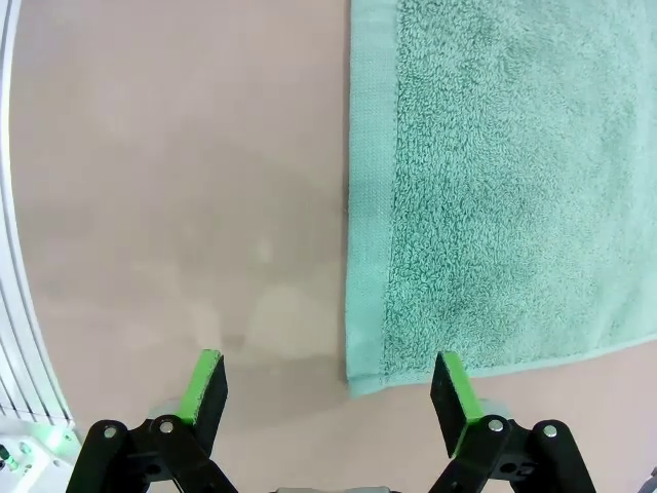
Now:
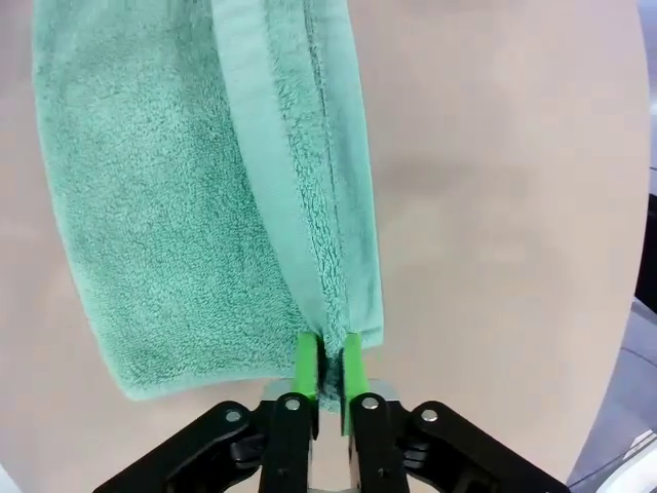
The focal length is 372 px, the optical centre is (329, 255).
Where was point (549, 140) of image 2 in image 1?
out of view
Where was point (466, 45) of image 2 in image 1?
out of view
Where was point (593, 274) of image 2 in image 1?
out of view
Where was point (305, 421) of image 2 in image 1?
on the gripper
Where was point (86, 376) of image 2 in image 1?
[388, 408]
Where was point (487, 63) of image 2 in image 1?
out of view
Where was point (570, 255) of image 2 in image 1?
out of view
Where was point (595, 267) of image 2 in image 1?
out of view
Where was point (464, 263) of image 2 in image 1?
out of view
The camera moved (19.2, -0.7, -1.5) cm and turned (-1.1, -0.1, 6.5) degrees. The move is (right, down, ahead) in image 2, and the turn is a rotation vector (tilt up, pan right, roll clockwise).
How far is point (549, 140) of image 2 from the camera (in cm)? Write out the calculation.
In image 1: out of view, so can't triangulate
Depth by eye ~ 18.9 cm
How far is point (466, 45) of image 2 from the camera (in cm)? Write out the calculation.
In image 1: out of view, so can't triangulate
Depth by eye ~ 16.6 cm
